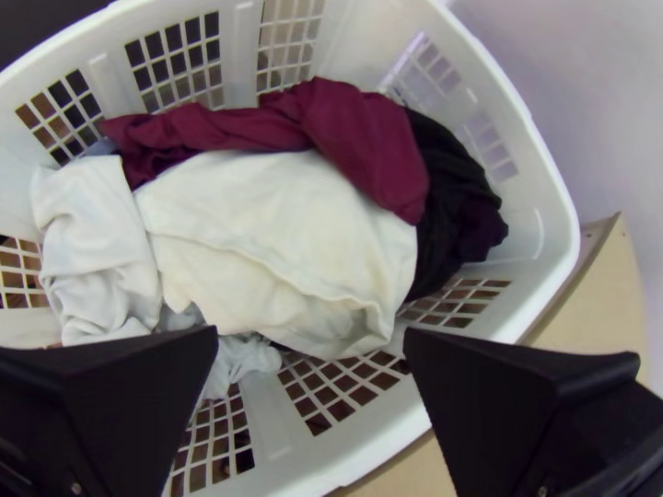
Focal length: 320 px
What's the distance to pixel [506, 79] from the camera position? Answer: about 26.9 centimeters
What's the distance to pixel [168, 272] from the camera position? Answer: about 22.5 centimeters
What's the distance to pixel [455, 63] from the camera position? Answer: about 29.4 centimeters
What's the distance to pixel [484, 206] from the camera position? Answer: about 32.2 centimeters
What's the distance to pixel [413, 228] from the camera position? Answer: about 28.6 centimeters
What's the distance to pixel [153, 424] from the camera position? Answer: about 6.1 centimeters
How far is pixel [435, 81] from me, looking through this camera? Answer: about 33.0 centimeters
